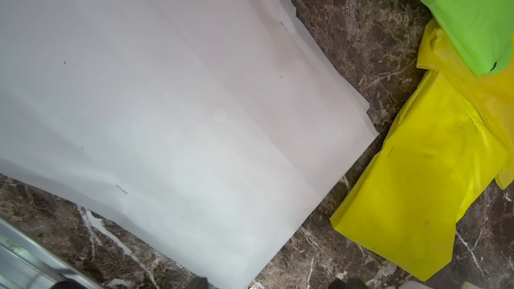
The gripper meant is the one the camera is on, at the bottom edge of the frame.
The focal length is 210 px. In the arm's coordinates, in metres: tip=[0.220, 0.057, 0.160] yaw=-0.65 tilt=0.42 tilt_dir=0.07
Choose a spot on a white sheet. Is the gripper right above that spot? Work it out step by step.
White sheet: at (175, 109)
Going straight down, the gripper lands at: (235, 192)
Error right in the picture ≈ -0.054 m
Error up in the picture ≈ 0.084 m
Picture right, in the arm's axes = (cos(yaw), sin(yaw)) = (cos(-0.65), sin(-0.65)) = (0.796, -0.605)
Picture up, in the arm's axes = (-sin(yaw), cos(yaw)) = (0.605, 0.796)
Move = error right × picture right + error up × picture up = -0.054 × (0.796, -0.605) + 0.084 × (0.605, 0.796) = (0.008, 0.100) m
Goal = tip + move = (0.220, 0.057) + (0.008, 0.100) = (0.228, 0.157) m
Length of the move = √(0.008² + 0.100²) = 0.100 m
Lined up (within 0.02 m)? 0.100 ≥ 0.02, so no
